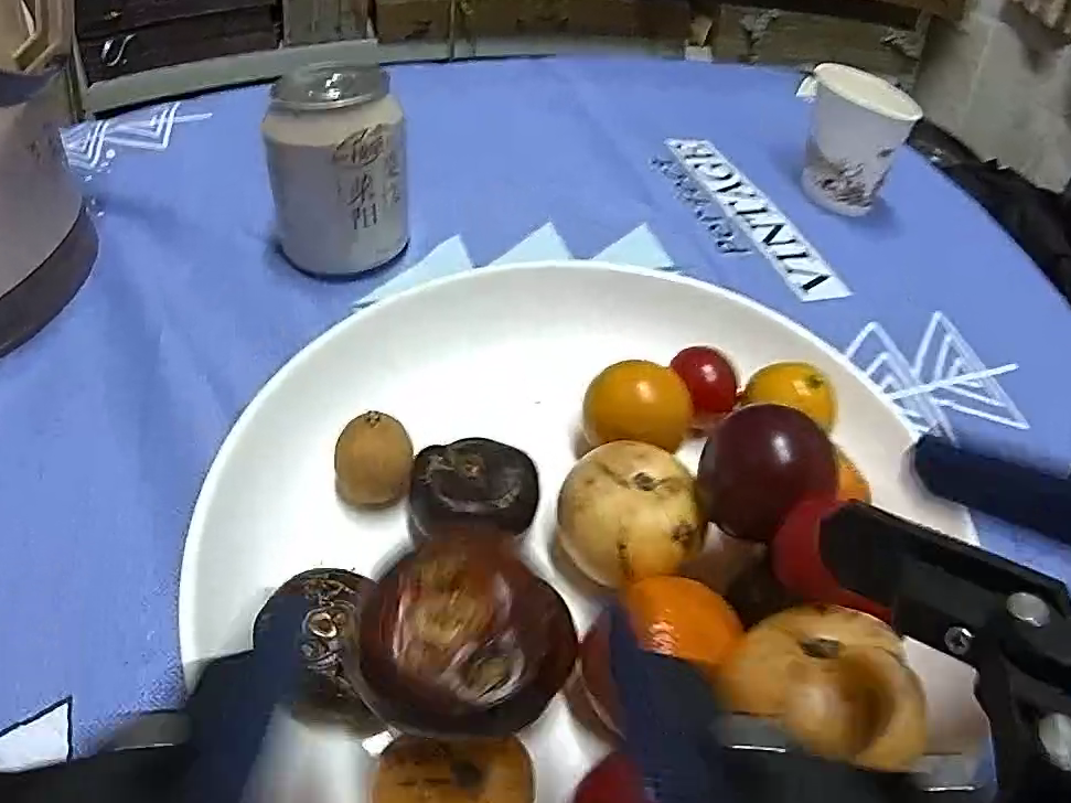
Which sits in front relative to the camera, the white plate or the paper cup? Reply in plain English.
The white plate, by the look of it.
Could you tell me whether the dark brown round fruit at (464, 645) would fit into a gap 5 centimetres wide? (yes/no)
Yes.
For the log: distance between the paper cup at (864, 118) and the can at (336, 134)? In centimeters, please. Reply in plain English.
approx 30.3 centimetres
At what distance from the camera does the dark brown round fruit at (464, 645) appear? In centimeters, please. Reply in plain English.
It's about 10.5 centimetres away.
